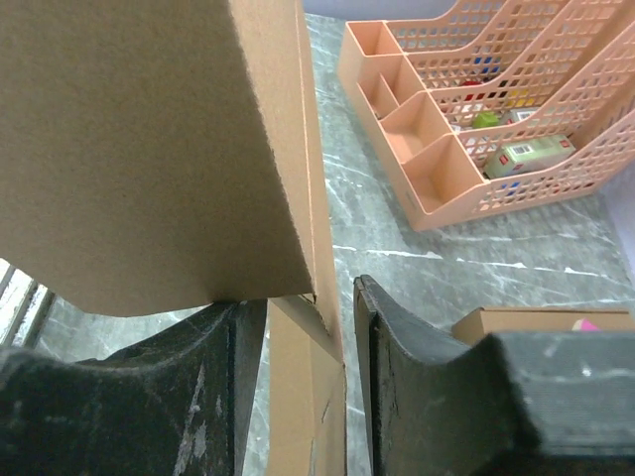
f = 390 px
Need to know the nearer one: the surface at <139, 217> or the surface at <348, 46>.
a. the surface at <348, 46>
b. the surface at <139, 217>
b

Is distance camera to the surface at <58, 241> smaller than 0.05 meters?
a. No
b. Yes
a

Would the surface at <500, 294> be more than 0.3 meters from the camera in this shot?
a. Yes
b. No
a

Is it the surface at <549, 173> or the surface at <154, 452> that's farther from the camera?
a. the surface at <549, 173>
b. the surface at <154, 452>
a

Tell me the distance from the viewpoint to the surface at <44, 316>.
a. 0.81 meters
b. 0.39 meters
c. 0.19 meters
b

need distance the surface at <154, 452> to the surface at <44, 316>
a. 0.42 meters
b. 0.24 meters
a

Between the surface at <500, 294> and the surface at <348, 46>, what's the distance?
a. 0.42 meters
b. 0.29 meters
a

